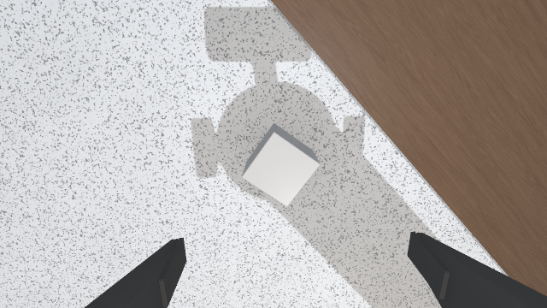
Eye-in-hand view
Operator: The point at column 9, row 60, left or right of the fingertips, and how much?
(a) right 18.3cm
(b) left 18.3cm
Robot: b
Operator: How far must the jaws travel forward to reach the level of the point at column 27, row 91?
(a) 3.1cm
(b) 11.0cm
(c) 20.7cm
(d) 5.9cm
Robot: b
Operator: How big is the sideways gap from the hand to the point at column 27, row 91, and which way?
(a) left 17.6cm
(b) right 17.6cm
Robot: a
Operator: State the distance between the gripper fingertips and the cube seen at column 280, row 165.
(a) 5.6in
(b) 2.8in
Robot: b
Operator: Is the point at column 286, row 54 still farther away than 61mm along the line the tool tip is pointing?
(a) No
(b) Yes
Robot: b
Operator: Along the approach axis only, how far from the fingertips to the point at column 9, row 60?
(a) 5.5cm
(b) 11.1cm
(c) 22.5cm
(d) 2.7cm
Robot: b
